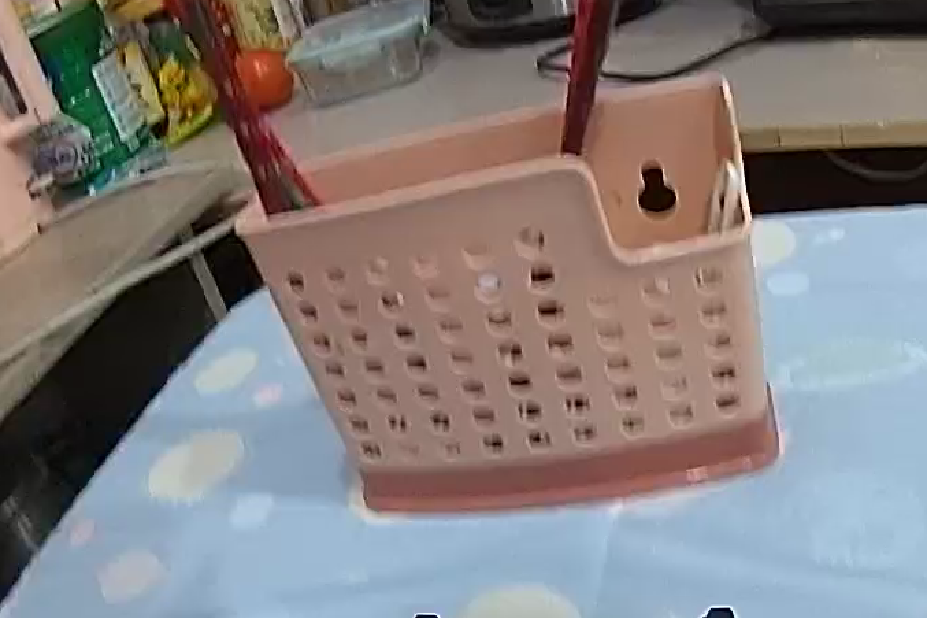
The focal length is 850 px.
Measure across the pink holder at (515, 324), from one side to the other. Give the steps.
Physical span: about 15.9 cm
Opposite edges: (477, 121), (548, 503)
Apparent span = sqrt((548 - 477)^2 + (503 - 121)^2) = 389 px
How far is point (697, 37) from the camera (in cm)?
74.2
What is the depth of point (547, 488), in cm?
35.2
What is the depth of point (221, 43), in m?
0.296
